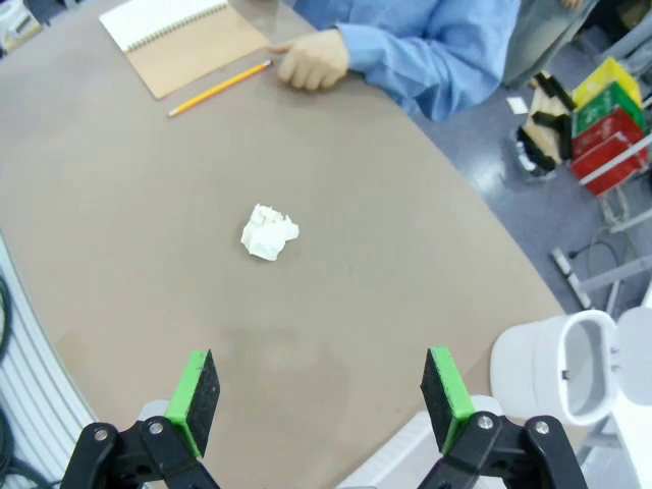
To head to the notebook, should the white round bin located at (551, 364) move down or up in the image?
up
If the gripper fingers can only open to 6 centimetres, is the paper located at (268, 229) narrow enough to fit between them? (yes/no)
yes
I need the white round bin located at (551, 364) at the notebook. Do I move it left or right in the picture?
left
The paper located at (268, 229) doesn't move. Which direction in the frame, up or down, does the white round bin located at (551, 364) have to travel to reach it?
up
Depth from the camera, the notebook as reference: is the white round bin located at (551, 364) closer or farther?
closer
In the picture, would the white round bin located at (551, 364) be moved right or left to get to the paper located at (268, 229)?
left
